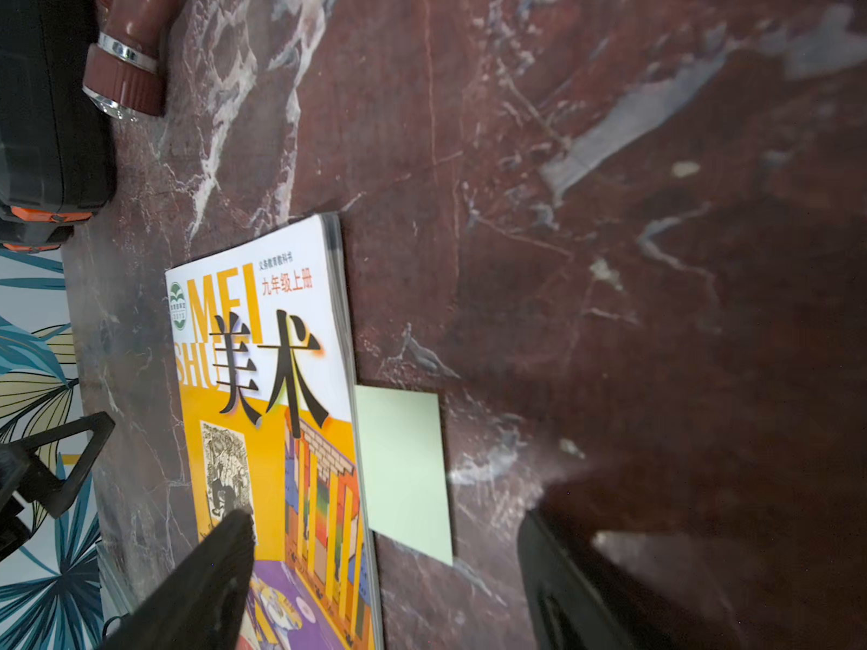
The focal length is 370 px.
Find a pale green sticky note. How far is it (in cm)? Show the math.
Location: (399, 416)
Edges: (395, 390), (410, 547)
Size in the image = √((410 − 395)² + (547 − 390)²) = 158 px
Actual size ≈ 5.3 cm
Distance = focal length × actual size ÷ size in the image = 370 × 5.3 ÷ 158 = 12.4 cm
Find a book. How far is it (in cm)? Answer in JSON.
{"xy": [258, 301], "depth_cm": 17.5}
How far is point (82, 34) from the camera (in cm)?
29.9
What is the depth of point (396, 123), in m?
0.113
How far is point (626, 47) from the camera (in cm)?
7.3
